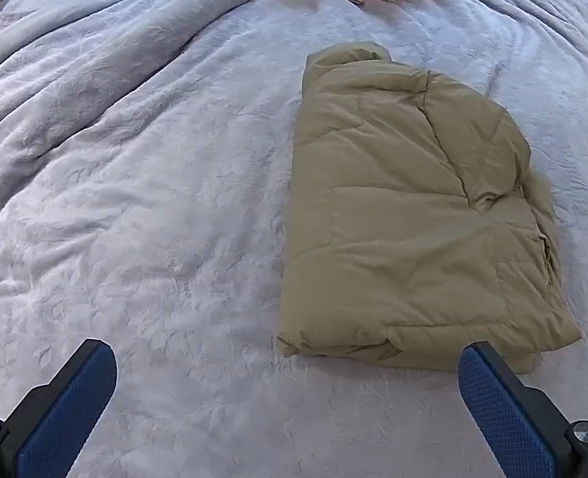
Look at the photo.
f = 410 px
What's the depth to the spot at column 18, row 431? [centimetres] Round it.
It's roughly 7 centimetres from the lens.
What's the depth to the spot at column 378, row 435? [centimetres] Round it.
It's roughly 21 centimetres from the lens.
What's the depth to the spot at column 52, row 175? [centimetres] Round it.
It's roughly 31 centimetres from the lens.
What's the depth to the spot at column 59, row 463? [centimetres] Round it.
It's roughly 7 centimetres from the lens.
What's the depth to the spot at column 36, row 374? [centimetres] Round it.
It's roughly 22 centimetres from the lens.
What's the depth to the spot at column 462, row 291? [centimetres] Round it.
It's roughly 21 centimetres from the lens.
